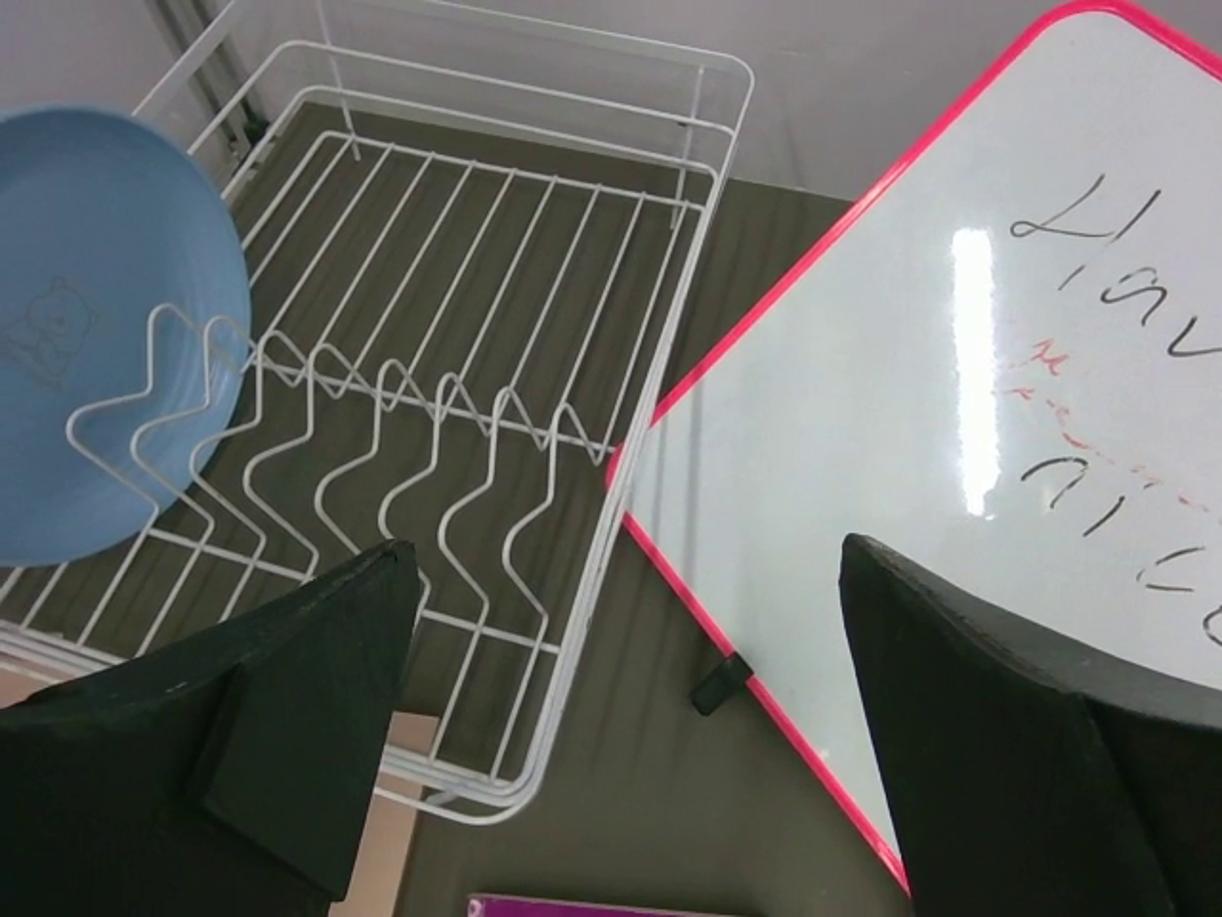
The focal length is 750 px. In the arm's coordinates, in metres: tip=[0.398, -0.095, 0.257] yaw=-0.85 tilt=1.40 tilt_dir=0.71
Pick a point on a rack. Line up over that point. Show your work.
Rack: at (455, 348)
Spot straight below the gripper: (603, 750)
Error right in the picture: about -0.093 m
Error up in the picture: about 0.223 m
Picture right, in the arm's axes = (cos(yaw), sin(yaw)) = (cos(-0.85), sin(-0.85)) = (0.660, -0.751)
Picture up, in the arm's axes = (-sin(yaw), cos(yaw)) = (0.751, 0.660)
Move = error right * picture right + error up * picture up = -0.093 * (0.660, -0.751) + 0.223 * (0.751, 0.660) = (0.106, 0.217) m
Target = tip + move = (0.398, -0.095) + (0.106, 0.217) = (0.504, 0.122) m
Length of the move = sqrt(0.106^2 + 0.217^2) = 0.242 m
Lined up before moving (within 0.02 m)? 0.242 >= 0.02, so no
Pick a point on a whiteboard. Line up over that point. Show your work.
Whiteboard: at (978, 383)
Spot straight below the gripper: (603, 750)
Error right in the picture: about 0.148 m
Error up in the picture: about 0.123 m
Picture right, in the arm's axes = (cos(yaw), sin(yaw)) = (cos(-0.85), sin(-0.85)) = (0.660, -0.751)
Picture up, in the arm's axes = (-sin(yaw), cos(yaw)) = (0.751, 0.660)
Move = error right * picture right + error up * picture up = 0.148 * (0.660, -0.751) + 0.123 * (0.751, 0.660) = (0.190, -0.030) m
Target = tip + move = (0.398, -0.095) + (0.190, -0.030) = (0.588, -0.125) m
Length of the move = sqrt(0.190^2 + (-0.030)^2) = 0.192 m
Lined up before moving (within 0.02 m)? 0.192 >= 0.02, so no
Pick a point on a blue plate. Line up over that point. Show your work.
Blue plate: at (117, 230)
Spot straight below the gripper: (603, 750)
Error right in the picture: about -0.231 m
Error up in the picture: about 0.201 m
Picture right, in the arm's axes = (cos(yaw), sin(yaw)) = (cos(-0.85), sin(-0.85)) = (0.660, -0.751)
Picture up, in the arm's axes = (-sin(yaw), cos(yaw)) = (0.751, 0.660)
Move = error right * picture right + error up * picture up = -0.231 * (0.660, -0.751) + 0.201 * (0.751, 0.660) = (-0.002, 0.306) m
Target = tip + move = (0.398, -0.095) + (-0.002, 0.306) = (0.396, 0.211) m
Length of the move = sqrt((-0.002)^2 + 0.306^2) = 0.306 m
Lined up before moving (within 0.02 m)? 0.306 >= 0.02, so no
